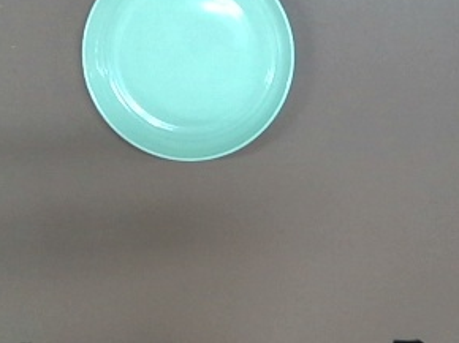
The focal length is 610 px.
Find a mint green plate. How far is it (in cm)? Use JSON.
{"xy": [187, 37], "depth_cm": 59.5}
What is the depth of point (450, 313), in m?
0.639
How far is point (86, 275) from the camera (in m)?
0.637
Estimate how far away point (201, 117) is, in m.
0.608
